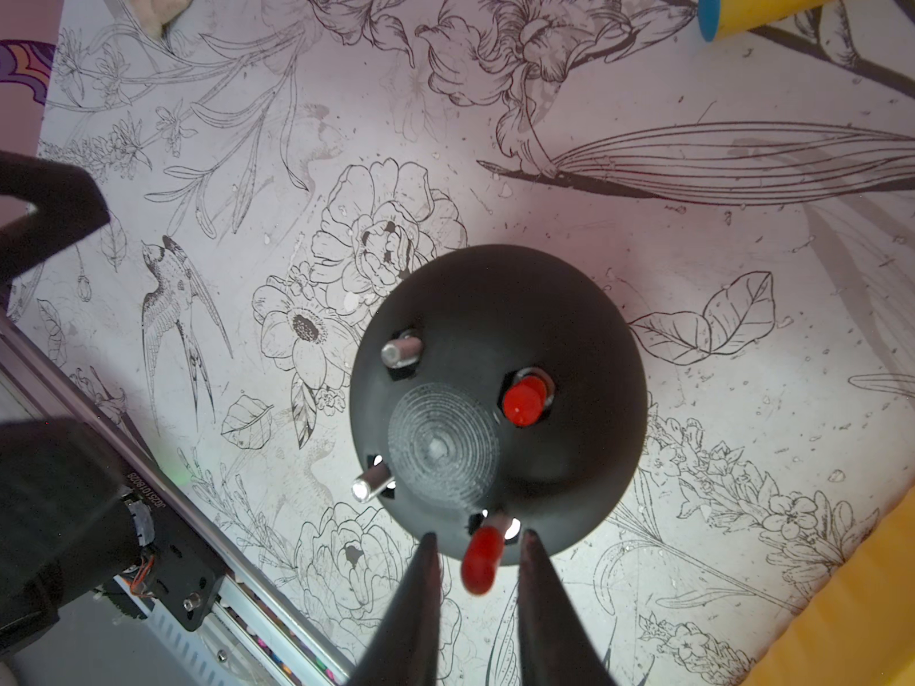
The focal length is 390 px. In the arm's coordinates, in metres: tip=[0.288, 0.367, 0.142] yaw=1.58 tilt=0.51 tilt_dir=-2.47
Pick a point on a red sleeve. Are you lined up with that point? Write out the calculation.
Red sleeve: at (526, 402)
Where the gripper would land: (479, 555)
Offset right in the image ~ 0.009 m
Offset up in the image ~ 0.036 m
Image right, in the arm's axes = (cos(yaw), sin(yaw)) = (cos(1.58), sin(1.58)) = (-0.009, 1.000)
Image up, in the arm's axes = (-sin(yaw), cos(yaw)) = (-1.000, -0.009)
Move = offset right * image right + offset up * image up = 0.009 * (-0.009, 1.000) + 0.036 * (-1.000, -0.009) = (-0.036, 0.009) m
Target = tip + move = (0.288, 0.367) + (-0.036, 0.009) = (0.252, 0.376) m
Distance to move = sqrt((-0.036)**2 + 0.009**2) = 0.037 m
Lined up (within 0.02 m)? 0.037 >= 0.02, so no
